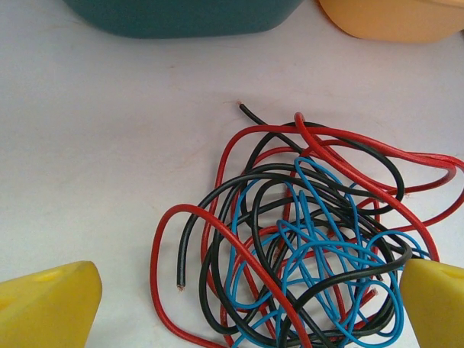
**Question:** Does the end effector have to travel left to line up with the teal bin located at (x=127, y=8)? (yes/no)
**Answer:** yes

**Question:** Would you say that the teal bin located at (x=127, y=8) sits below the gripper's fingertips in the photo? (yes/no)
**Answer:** no

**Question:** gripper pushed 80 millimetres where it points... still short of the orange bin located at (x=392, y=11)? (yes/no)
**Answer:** yes

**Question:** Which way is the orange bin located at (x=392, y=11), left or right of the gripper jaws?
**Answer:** right

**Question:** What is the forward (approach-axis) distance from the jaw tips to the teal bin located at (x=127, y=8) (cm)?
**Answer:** 7.6 centimetres

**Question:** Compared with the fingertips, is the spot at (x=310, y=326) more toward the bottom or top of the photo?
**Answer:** bottom

